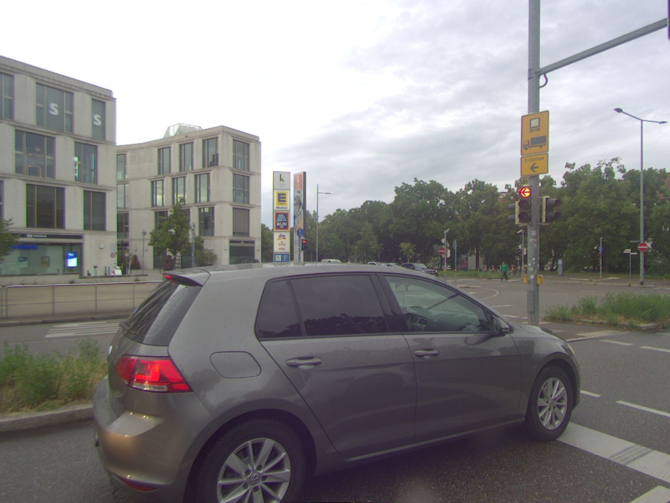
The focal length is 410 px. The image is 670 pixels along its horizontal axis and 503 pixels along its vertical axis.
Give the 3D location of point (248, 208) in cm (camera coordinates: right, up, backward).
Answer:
(-1081, 519, -5174)

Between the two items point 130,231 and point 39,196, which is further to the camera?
point 130,231

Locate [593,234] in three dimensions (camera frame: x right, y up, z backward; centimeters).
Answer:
(2978, 189, -4774)

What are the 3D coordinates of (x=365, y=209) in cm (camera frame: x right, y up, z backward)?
(550, 711, -7364)

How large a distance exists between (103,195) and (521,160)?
37.9 metres

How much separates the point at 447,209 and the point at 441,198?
2601mm

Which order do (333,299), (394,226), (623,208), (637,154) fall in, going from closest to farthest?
(333,299) < (637,154) < (623,208) < (394,226)

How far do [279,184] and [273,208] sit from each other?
7.73 ft

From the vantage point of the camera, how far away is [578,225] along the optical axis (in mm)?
57166

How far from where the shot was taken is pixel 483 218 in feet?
194

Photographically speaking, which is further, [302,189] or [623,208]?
[623,208]

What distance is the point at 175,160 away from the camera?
51.9m

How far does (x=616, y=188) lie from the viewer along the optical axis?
155 ft

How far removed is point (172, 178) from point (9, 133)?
71.5ft

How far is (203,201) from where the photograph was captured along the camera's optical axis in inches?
1942

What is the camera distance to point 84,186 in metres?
36.1

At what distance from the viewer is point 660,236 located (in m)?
49.8

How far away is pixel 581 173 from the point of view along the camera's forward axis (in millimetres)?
59050

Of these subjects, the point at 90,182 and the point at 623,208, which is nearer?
the point at 90,182

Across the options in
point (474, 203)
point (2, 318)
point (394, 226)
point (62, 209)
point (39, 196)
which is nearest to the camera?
point (2, 318)

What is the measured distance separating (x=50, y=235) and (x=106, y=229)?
457 cm

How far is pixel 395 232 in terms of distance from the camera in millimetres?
74267

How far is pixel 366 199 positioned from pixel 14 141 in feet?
172
